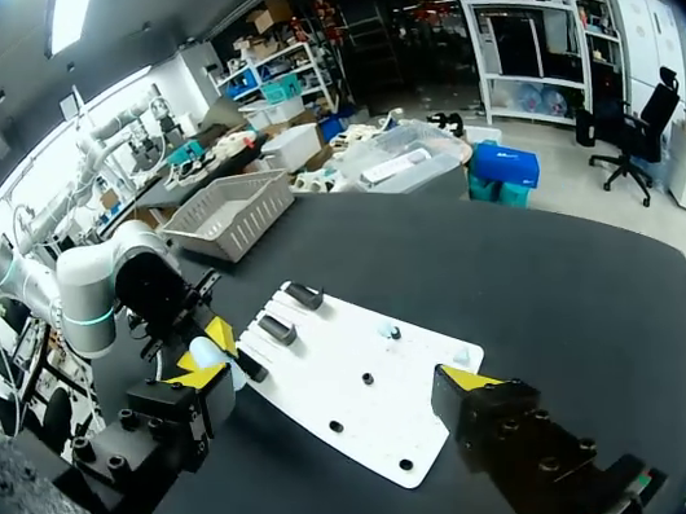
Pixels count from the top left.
Query: Estimate the camera's range to point x=376, y=35. No need to be exact.
Result: About 10 ft
Query: Find the distance between point x=189, y=78 and the board located at x=368, y=390. No need to be exact.
Result: About 18 ft
Query: What is the distance between the camera and point x=189, y=78? No need to be exact.
Result: About 12 ft
Query: What's the as-the-crow-flies distance from point x=376, y=35 to point x=333, y=89? No need to be exact.
Result: About 4 ft
